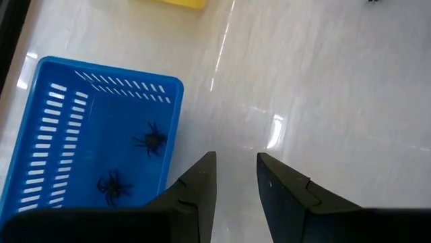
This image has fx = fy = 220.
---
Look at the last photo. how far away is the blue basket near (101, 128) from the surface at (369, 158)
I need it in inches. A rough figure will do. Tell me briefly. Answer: Around 10 in.
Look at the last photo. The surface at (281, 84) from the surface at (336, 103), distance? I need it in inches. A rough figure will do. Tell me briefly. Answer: Estimated: 2 in.
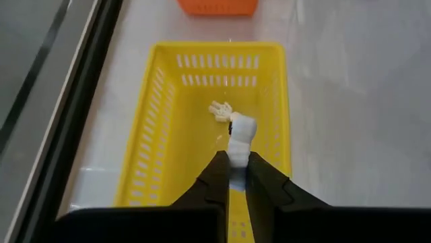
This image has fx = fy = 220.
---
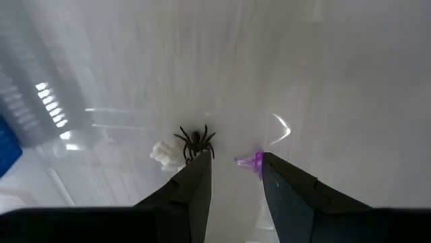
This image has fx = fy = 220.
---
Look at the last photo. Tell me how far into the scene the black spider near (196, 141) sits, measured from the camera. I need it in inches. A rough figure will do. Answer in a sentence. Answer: The depth is 6 in.
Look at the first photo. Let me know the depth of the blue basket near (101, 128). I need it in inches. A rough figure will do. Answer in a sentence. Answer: The depth is 8 in.
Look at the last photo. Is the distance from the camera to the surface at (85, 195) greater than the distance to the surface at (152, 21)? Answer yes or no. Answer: yes
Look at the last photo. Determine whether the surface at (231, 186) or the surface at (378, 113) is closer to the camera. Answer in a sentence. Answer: The surface at (378, 113) is closer to the camera.
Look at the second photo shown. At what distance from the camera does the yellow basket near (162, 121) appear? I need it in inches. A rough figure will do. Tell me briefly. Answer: About 8 in from the camera.
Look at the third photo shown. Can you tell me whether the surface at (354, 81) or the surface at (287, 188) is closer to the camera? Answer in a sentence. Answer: That's the surface at (287, 188).
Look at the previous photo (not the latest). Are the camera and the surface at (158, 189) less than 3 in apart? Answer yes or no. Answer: no
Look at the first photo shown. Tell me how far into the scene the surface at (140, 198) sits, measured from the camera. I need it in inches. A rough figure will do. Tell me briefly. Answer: Roughly 8 in from the viewpoint.
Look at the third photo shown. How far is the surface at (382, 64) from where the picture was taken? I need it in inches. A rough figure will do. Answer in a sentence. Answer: I'd say 4 in.
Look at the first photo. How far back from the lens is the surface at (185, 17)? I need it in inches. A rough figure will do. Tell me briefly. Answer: 9 in.
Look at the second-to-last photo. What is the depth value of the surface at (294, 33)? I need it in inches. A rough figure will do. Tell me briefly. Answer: Close to 10 in.
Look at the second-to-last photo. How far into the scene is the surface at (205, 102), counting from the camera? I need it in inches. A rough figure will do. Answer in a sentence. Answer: I'd say 9 in.
